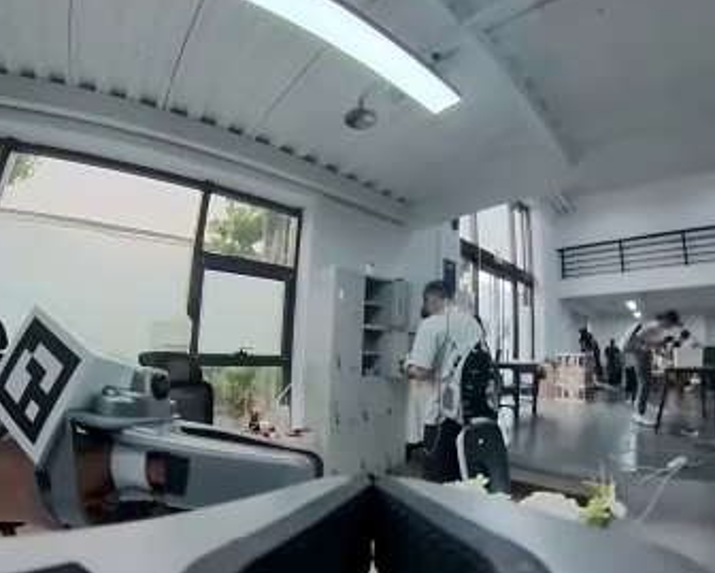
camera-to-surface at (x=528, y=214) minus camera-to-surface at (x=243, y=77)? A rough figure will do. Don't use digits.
Three hundred thirty-five centimetres.
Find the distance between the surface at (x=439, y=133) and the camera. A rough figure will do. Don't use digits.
Two hundred forty-three centimetres.
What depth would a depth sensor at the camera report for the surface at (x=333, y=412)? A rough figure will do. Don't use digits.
Two hundred fifty centimetres.
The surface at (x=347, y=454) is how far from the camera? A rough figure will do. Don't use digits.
Two hundred fifty-five centimetres.
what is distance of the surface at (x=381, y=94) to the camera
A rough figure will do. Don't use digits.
Two hundred seven centimetres.
